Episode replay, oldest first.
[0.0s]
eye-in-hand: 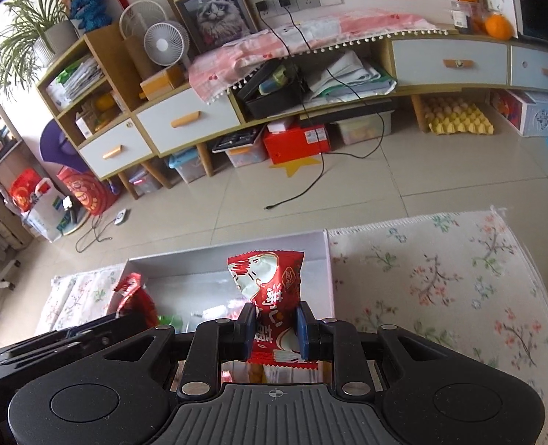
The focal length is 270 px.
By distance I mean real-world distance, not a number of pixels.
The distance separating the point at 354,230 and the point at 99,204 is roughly 1461 mm.
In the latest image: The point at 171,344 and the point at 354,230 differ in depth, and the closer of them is the point at 171,344.
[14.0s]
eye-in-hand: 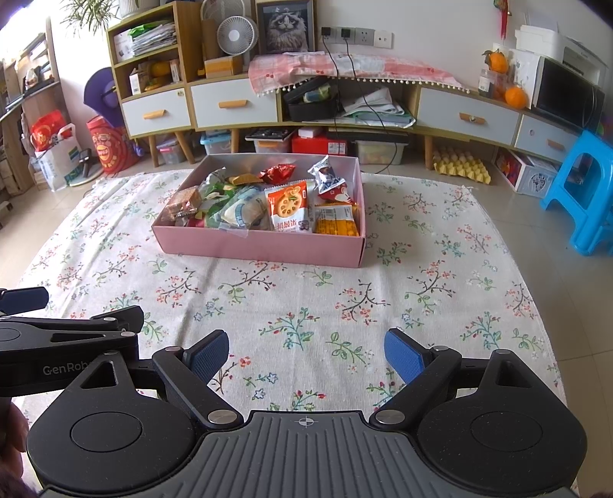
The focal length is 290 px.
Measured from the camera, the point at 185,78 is 928 mm away.
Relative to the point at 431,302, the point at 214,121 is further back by 785 mm.
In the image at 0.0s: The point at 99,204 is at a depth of 1300 mm.
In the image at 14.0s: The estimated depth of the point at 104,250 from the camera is 354 mm.
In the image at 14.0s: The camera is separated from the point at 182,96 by 982 mm.
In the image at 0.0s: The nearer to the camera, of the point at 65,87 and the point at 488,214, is the point at 488,214.
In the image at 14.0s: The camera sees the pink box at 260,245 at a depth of 316 mm.
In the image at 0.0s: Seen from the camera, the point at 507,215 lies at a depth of 236 mm.
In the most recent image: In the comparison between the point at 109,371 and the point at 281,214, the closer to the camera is the point at 109,371.
